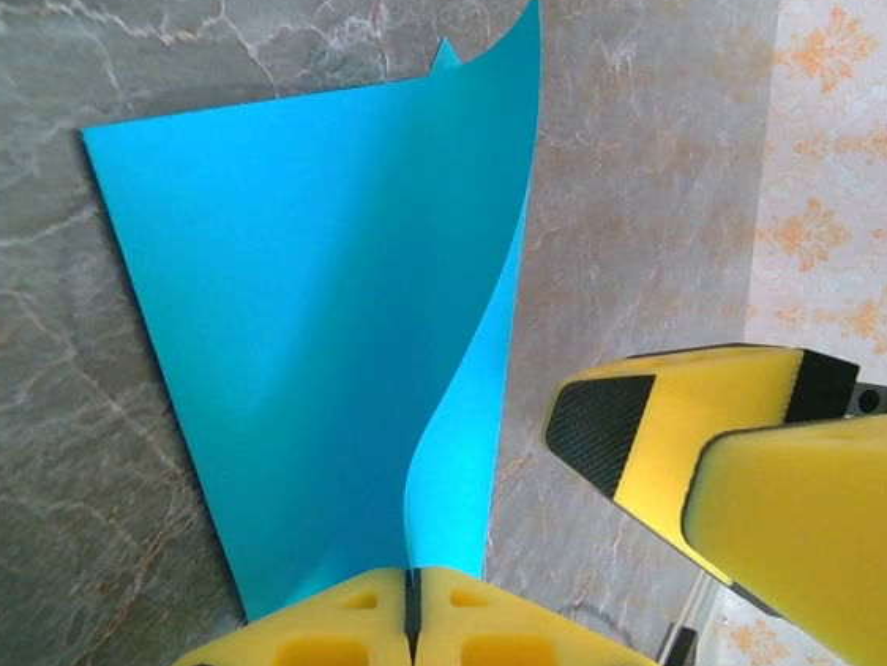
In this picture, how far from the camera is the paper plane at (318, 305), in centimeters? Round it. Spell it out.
nine centimetres

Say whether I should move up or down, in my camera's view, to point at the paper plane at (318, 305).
up

